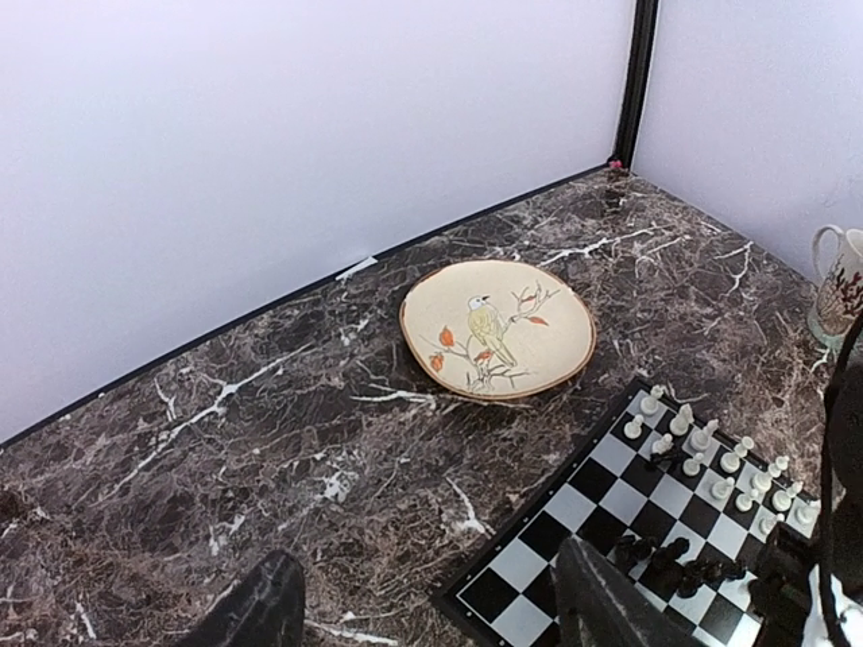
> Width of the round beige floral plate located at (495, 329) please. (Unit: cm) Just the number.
19.8
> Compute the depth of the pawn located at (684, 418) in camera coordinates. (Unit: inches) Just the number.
14.0
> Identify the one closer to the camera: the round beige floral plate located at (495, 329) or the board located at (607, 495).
board
